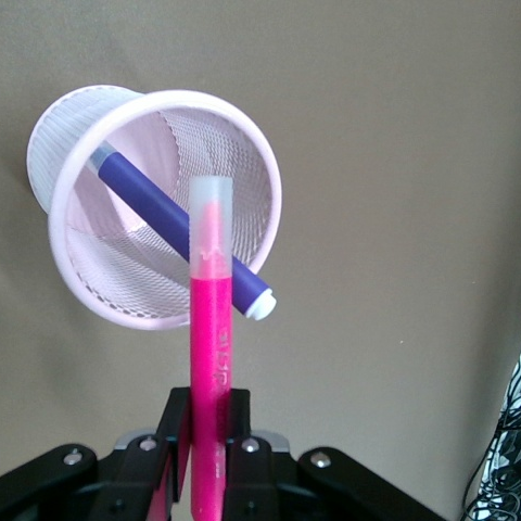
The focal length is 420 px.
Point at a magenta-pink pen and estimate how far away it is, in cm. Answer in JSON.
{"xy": [212, 190], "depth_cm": 13.6}
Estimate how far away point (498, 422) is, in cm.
83.9
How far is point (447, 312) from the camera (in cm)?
51.6
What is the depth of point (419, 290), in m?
0.459
